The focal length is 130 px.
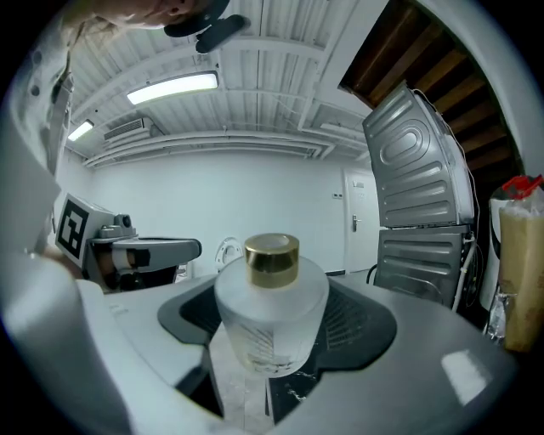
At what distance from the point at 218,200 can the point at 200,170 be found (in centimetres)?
64.8

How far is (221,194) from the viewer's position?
1954 millimetres

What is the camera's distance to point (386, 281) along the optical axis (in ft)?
1.89

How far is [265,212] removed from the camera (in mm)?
2016

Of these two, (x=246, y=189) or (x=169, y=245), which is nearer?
(x=169, y=245)

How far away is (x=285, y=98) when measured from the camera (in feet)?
4.40

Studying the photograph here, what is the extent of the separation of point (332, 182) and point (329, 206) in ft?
1.56

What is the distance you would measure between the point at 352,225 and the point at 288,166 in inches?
62.36

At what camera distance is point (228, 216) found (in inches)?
76.25

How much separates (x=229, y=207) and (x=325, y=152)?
1884mm

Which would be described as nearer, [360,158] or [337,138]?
[337,138]

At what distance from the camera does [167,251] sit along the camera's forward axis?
0.12 meters

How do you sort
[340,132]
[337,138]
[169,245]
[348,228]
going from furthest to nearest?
[348,228] > [337,138] > [340,132] > [169,245]

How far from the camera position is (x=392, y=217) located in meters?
0.59

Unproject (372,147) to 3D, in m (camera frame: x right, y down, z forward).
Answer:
(0.686, -0.470, 0.701)

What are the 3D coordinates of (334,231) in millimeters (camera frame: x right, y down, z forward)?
(1065, 295, 2129)

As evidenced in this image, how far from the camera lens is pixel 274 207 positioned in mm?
2043

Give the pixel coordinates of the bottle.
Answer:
(269,314)
